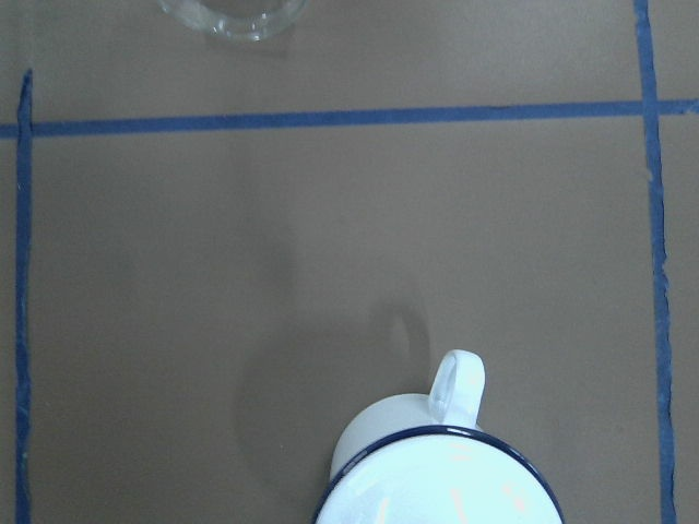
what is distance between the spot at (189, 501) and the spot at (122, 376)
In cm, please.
8.8
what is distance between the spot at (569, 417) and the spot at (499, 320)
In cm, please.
7.4
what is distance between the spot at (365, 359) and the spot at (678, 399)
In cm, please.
19.7
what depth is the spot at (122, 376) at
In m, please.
0.317
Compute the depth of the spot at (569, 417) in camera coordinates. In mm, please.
315
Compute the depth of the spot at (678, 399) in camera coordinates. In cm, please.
31.5
